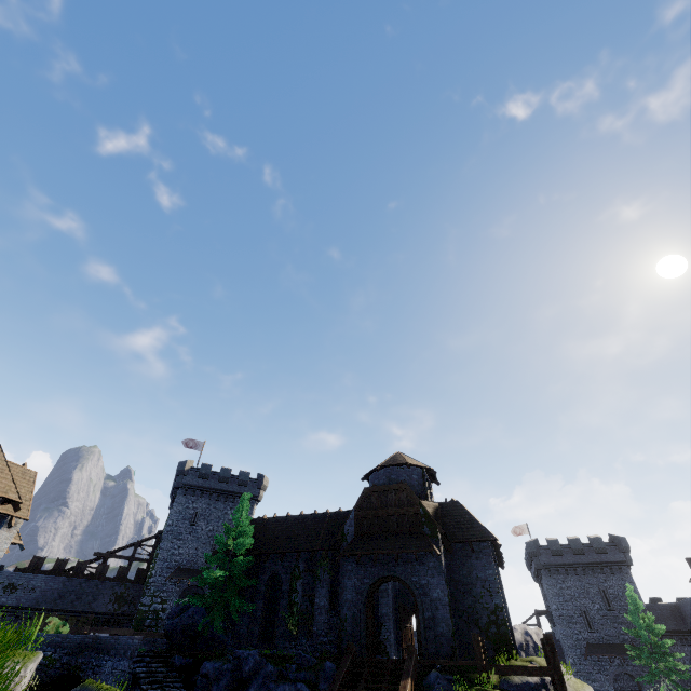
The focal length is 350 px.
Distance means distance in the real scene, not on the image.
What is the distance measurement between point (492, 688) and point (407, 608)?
1645 centimetres

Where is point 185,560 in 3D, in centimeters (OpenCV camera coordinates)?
(-1813, 2435, 3906)

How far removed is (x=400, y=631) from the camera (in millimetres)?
27578

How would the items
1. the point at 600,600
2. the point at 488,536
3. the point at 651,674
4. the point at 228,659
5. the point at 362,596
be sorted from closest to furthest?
the point at 228,659, the point at 362,596, the point at 488,536, the point at 651,674, the point at 600,600

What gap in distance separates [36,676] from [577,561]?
177ft

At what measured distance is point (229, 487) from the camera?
45250mm

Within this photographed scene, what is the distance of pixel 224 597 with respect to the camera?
23375mm

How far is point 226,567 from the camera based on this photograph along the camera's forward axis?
25.2 metres

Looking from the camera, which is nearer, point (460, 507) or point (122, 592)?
point (460, 507)

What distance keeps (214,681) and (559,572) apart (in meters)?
46.0

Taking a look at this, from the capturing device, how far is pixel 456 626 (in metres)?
20.4

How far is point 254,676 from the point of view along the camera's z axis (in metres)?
16.5

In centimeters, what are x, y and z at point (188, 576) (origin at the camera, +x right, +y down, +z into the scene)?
(-1726, 2533, 3797)

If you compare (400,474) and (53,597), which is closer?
(400,474)

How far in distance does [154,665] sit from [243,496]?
11453 millimetres

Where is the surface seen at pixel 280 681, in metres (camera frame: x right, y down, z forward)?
(-2.88, 14.84, 15.25)

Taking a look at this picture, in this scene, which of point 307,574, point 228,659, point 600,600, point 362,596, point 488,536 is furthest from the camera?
point 600,600

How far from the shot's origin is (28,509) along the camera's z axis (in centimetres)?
2184

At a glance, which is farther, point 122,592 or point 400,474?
point 122,592

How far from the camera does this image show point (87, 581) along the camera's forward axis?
35.9 meters

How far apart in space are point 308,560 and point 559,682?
16.5 metres

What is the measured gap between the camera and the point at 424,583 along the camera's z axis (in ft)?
64.8

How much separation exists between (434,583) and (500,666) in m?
5.06
